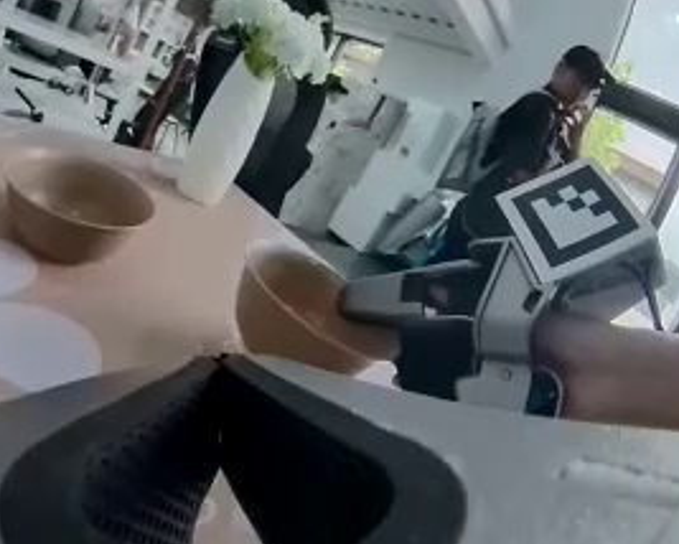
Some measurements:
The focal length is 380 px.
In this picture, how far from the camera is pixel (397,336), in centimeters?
26 cm.

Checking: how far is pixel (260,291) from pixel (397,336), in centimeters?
10 cm.

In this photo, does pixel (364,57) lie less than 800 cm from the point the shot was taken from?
Yes.

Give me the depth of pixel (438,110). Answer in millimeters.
3556 mm.

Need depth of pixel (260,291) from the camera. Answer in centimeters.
21 cm.

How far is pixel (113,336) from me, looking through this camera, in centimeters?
21 cm.

